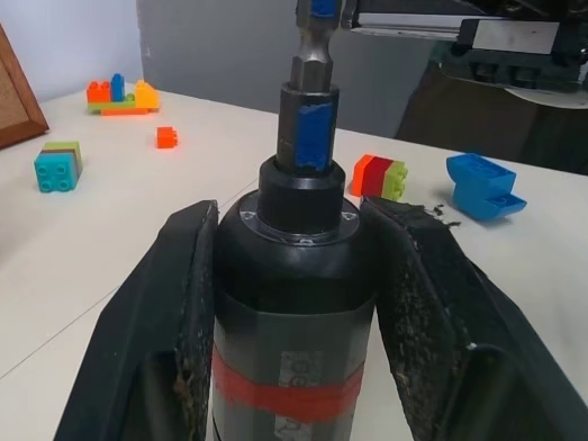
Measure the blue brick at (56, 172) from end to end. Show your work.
True size ≈ 3.5 cm
Endpoints: (55, 153), (57, 190)
Apparent size = √((57 - 55)² + (190 - 153)²) = 37 px
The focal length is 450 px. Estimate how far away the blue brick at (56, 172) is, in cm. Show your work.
Depth = focal length × true size / apparent size = 450 × 3.5 / 37 = 42.6 cm
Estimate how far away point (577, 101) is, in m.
0.10
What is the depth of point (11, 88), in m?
0.52
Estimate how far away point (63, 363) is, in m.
0.24
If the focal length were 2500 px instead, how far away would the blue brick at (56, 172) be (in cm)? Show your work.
Depth = focal length × true size / apparent size = 2500 × 3.5 / 37 = 236.5 cm
